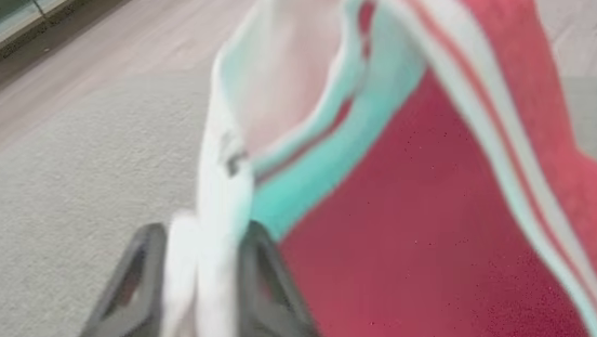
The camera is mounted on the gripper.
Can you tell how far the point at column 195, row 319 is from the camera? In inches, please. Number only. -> 3.2
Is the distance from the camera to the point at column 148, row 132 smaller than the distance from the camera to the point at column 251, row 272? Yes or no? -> no
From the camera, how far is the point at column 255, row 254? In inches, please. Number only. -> 3.5
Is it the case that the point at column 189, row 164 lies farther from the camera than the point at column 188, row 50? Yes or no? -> no
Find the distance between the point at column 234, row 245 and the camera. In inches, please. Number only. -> 3.6
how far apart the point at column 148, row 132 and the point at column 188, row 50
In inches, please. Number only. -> 46.4
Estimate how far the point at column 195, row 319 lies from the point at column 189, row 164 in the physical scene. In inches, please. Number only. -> 9.0
